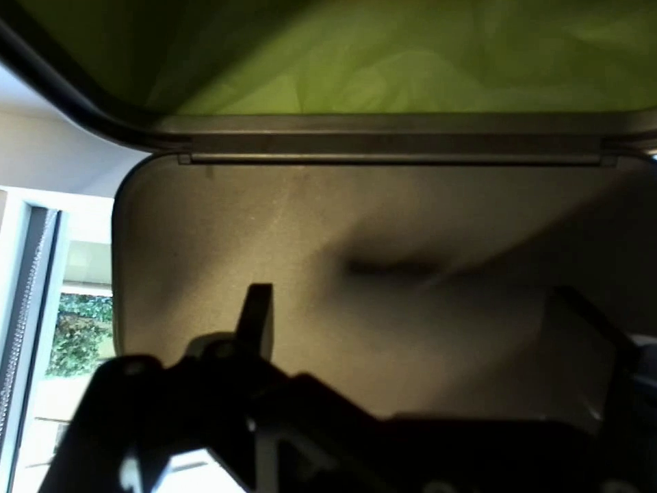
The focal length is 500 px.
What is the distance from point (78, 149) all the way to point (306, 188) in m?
0.58

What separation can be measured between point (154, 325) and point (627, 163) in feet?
0.65

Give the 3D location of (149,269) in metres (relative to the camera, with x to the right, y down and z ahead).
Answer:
(-0.076, 0.010, 0.210)

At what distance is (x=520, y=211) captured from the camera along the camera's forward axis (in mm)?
195

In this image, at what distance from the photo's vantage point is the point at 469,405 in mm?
192

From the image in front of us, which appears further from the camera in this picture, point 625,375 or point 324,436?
point 625,375

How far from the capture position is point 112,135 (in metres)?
0.20

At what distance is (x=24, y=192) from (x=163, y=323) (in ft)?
1.89

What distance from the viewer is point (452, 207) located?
0.20m

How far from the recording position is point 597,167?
0.19m

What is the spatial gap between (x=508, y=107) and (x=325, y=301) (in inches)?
4.13

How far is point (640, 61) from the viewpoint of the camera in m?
0.19

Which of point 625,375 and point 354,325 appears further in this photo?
point 354,325

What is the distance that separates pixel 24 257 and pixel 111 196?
0.533 feet

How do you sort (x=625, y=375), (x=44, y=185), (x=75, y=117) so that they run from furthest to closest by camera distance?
(x=44, y=185) > (x=75, y=117) > (x=625, y=375)

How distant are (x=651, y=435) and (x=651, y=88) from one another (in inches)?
5.90

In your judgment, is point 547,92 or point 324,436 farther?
point 547,92

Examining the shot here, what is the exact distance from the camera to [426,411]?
7.66 inches

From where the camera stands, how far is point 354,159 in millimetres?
204

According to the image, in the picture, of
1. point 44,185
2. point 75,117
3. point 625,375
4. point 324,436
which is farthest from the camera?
point 44,185

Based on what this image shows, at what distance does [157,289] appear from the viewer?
209mm

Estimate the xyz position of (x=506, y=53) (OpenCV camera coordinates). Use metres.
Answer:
(0.068, -0.074, 0.193)

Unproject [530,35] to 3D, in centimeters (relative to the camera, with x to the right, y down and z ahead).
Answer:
(7.6, -8.0, 19.2)
